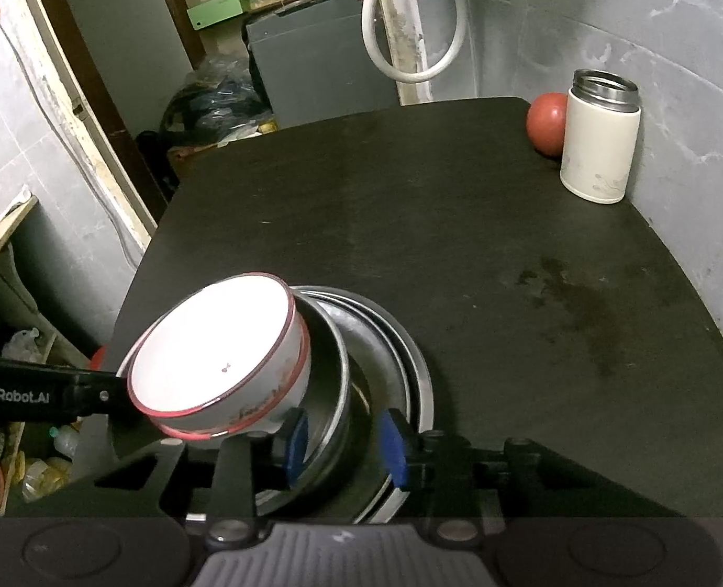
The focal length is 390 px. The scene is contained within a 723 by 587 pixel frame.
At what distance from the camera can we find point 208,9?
1.34 meters

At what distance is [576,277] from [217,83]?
1.74 meters

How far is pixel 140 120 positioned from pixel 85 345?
1.17 meters

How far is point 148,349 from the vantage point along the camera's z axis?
0.504 ft

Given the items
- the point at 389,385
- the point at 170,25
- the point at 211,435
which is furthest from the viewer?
the point at 170,25

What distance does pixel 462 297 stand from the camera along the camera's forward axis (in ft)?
0.81

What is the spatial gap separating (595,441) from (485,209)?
0.20 meters

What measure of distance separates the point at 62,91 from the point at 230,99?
96.3 centimetres

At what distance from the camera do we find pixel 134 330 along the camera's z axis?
287mm

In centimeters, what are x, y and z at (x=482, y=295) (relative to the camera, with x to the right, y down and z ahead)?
(8.0, 0.0, 24.6)

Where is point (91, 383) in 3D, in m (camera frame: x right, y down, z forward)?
(-0.117, 0.037, 0.135)

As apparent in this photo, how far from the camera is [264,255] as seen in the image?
1.035 ft

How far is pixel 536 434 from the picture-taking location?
17.7 centimetres

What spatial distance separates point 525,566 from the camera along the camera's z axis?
0.04 metres

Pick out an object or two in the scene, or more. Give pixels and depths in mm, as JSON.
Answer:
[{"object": "white bowl", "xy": [214, 359], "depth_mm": 136}, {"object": "white flask", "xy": [597, 143], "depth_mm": 254}, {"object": "black table", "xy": [445, 223], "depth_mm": 301}, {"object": "red ball", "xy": [545, 122], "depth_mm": 315}, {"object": "steel bowl", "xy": [340, 380], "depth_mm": 140}]

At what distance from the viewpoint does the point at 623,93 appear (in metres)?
0.22

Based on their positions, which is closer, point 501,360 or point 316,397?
point 316,397

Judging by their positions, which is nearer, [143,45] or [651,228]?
[651,228]
